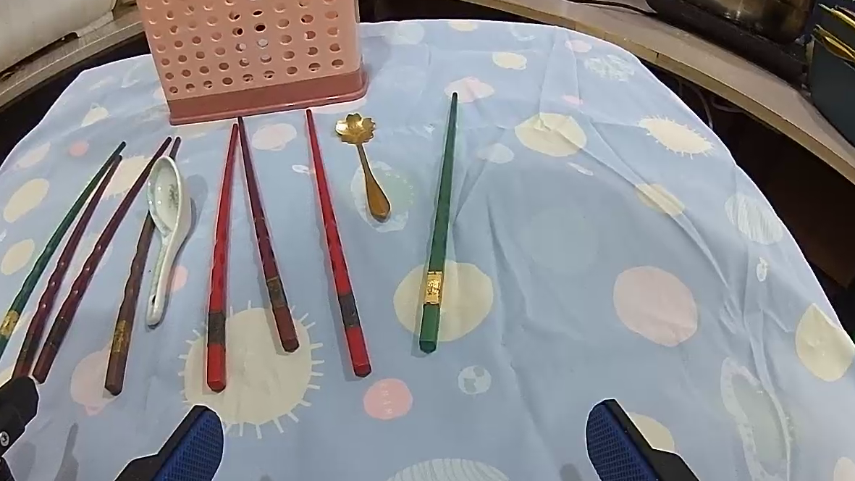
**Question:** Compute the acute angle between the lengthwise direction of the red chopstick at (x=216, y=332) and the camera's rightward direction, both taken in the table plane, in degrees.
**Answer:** Approx. 76°

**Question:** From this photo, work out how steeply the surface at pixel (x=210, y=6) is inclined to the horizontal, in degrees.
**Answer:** Approx. 90°

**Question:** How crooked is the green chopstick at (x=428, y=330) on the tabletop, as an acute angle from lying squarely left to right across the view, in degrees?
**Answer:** Approx. 84°

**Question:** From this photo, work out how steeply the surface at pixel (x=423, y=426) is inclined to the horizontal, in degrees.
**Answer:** Approx. 0°

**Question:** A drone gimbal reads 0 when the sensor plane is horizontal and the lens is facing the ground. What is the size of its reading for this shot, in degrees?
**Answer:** Approx. 47°

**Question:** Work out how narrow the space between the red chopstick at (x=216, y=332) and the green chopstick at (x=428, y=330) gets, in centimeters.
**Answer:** Approx. 8.5 cm

